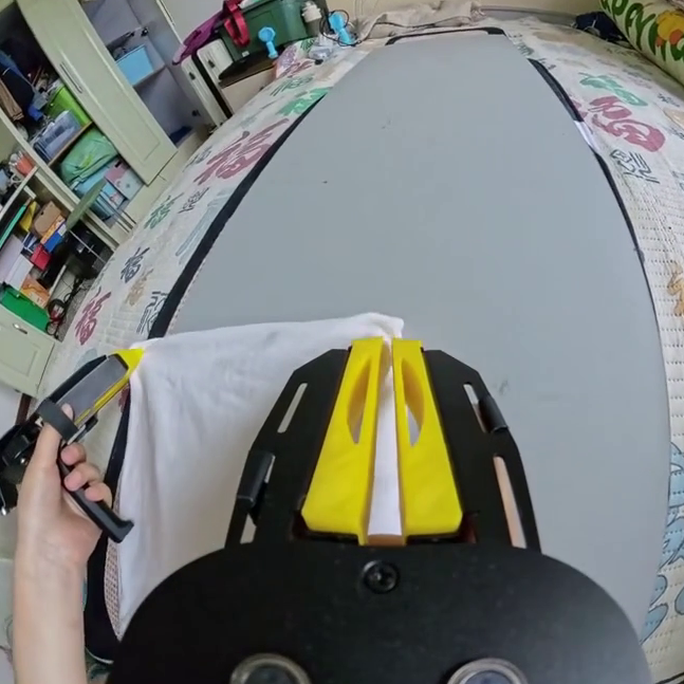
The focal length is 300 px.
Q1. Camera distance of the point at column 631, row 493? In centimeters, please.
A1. About 15.7 centimeters from the camera.

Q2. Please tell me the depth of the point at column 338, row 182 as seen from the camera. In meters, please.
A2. It's about 0.487 meters away.

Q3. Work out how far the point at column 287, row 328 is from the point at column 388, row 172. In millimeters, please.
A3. About 321 millimeters, straight-line.

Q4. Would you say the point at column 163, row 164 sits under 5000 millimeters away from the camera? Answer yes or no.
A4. yes

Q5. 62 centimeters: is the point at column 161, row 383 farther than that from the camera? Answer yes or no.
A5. no

